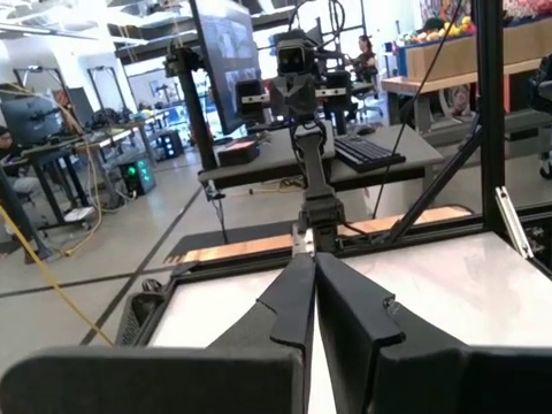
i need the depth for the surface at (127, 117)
486.4 centimetres.
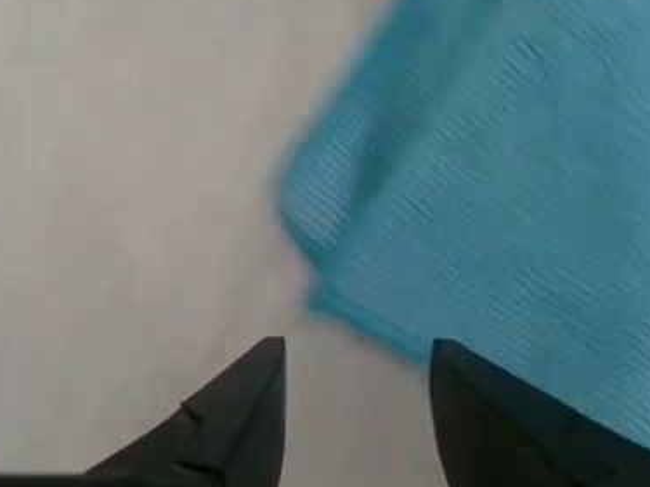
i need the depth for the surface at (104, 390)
14.0 centimetres.
